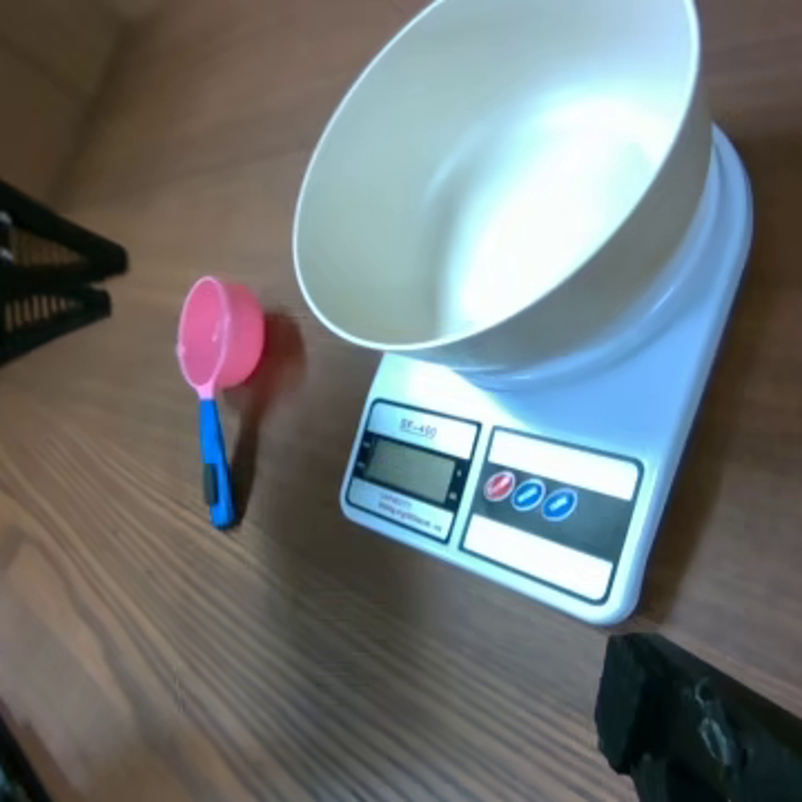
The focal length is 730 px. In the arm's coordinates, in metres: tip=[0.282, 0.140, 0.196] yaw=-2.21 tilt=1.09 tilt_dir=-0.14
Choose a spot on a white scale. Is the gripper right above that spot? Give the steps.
White scale: pixel (511, 468)
Spot straight below the gripper: (742, 723)
Error right in the image: about -0.060 m
Error up in the image: about 0.097 m
Image right, in the arm's axes = (cos(yaw), sin(yaw)) = (cos(-2.21), sin(-2.21)) = (-0.597, -0.803)
Image up, in the arm's axes = (-sin(yaw), cos(yaw)) = (0.803, -0.597)
Move = error right * image right + error up * image up = -0.060 * (-0.597, -0.803) + 0.097 * (0.803, -0.597) = (0.114, -0.010) m
Goal = tip + move = (0.282, 0.140) + (0.114, -0.010) = (0.396, 0.130) m
Distance to move = sqrt(0.114^2 + (-0.010)^2) = 0.114 m
Lined up (within 0.02 m)? 0.114 >= 0.02, so no
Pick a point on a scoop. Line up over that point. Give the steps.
Scoop: pixel (219, 324)
Spot straight below the gripper: (742, 723)
Error right in the image: about -0.257 m
Error up in the image: about 0.252 m
Image right, in the arm's axes = (cos(yaw), sin(yaw)) = (cos(-2.21), sin(-2.21)) = (-0.597, -0.803)
Image up, in the arm's axes = (-sin(yaw), cos(yaw)) = (0.803, -0.597)
Move = error right * image right + error up * image up = -0.257 * (-0.597, -0.803) + 0.252 * (0.803, -0.597) = (0.356, 0.056) m
Goal = tip + move = (0.282, 0.140) + (0.356, 0.056) = (0.638, 0.196) m
Distance to move = sqrt(0.356^2 + 0.056^2) = 0.360 m
Already lined up (within 0.02 m)? 0.360 >= 0.02, so no
